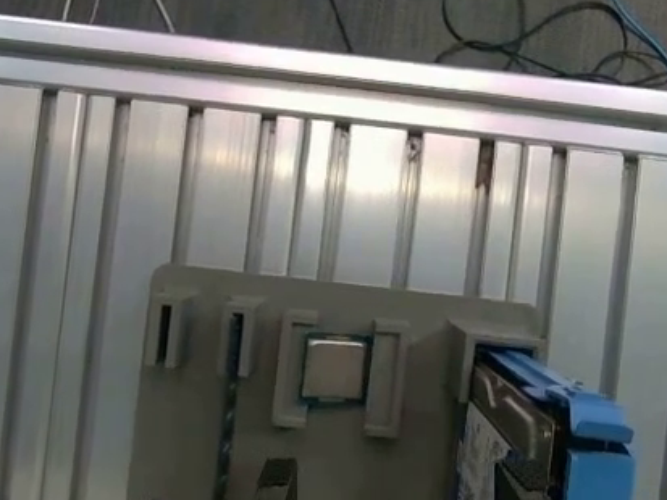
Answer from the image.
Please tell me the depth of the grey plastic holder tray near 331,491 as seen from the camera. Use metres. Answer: 0.338 m
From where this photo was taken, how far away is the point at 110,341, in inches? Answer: 13.8 in
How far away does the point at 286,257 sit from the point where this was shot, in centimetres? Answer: 34.9 cm
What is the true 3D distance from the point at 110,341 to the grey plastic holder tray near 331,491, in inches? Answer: 5.6 in
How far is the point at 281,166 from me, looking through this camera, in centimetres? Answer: 34.9 cm
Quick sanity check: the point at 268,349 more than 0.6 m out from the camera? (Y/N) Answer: N
